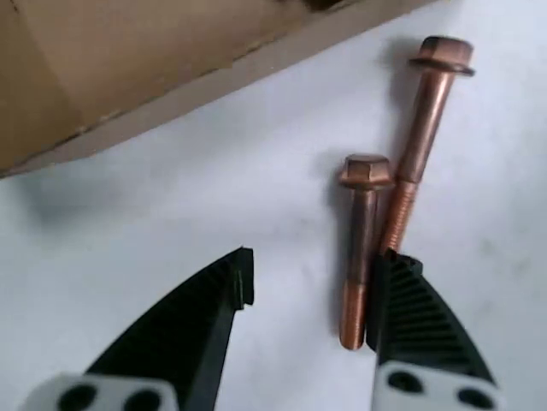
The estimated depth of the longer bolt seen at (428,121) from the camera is 13.2 centimetres.
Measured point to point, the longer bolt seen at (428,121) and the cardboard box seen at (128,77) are 10.8 centimetres apart.
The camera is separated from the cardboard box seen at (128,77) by 14.2 centimetres.
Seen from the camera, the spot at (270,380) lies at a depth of 16.6 centimetres.
